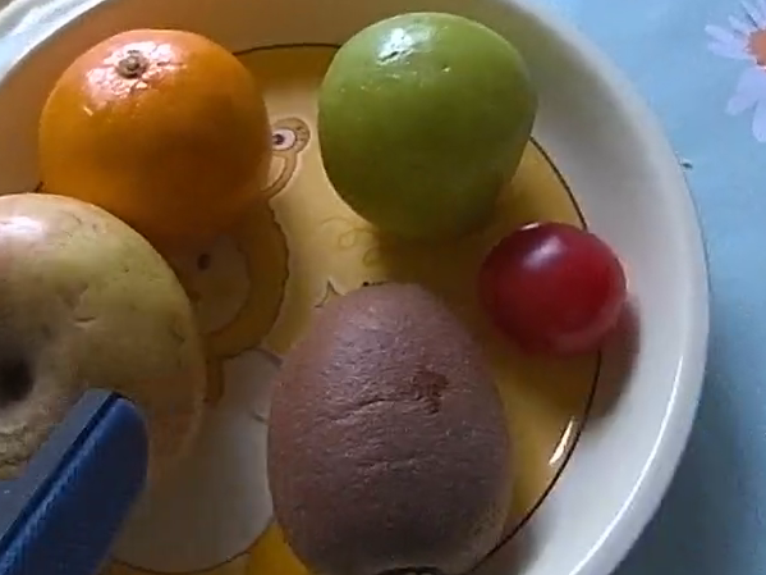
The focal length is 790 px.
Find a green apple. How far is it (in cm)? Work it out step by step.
Pixel: (427, 124)
Opposite edges: (369, 223), (471, 19)
Apparent span = sqrt((471 - 369)^2 + (223 - 19)^2) = 228 px
Physical span ≈ 5.2 cm
Depth = focal length * physical span / apparent span = 790 * 5.2 / 228 = 18.0 cm
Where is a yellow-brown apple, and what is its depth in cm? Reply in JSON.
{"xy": [5, 342], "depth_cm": 12.3}
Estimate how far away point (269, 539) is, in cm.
15.9
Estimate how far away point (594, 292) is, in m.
0.17
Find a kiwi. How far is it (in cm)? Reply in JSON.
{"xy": [389, 432], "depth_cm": 13.8}
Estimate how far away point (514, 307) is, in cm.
16.7
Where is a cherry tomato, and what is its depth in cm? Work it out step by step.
Pixel: (551, 288)
Opposite edges: (478, 288), (627, 288)
Apparent span = 627 - 478 = 149 px
Physical span ≈ 3.2 cm
Depth = focal length * physical span / apparent span = 790 * 3.2 / 149 = 17.0 cm
